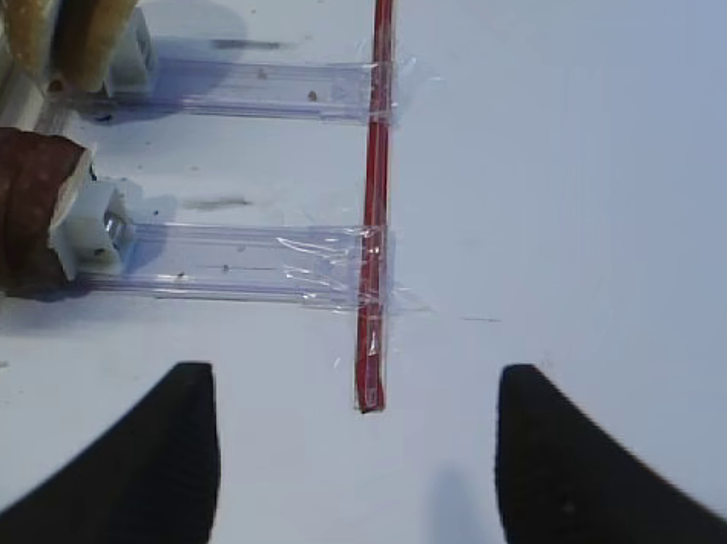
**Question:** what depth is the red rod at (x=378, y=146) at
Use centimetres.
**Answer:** 35.5 cm

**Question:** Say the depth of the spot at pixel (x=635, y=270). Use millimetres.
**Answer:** 319 mm

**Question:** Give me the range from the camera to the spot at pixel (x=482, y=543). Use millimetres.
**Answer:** 262 mm

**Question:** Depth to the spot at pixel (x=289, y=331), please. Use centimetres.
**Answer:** 30.4 cm

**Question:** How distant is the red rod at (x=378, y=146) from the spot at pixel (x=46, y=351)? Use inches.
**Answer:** 6.7 in

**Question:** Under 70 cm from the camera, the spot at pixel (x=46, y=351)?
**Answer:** yes

